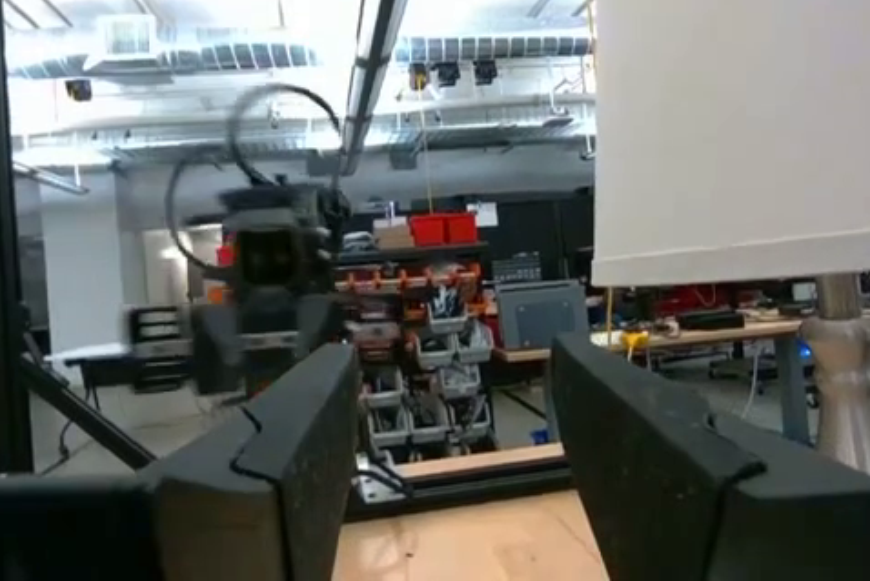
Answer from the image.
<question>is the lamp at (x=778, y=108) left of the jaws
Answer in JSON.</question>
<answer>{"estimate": false}</answer>
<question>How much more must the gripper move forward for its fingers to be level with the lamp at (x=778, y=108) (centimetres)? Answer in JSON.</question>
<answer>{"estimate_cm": 15.0}</answer>
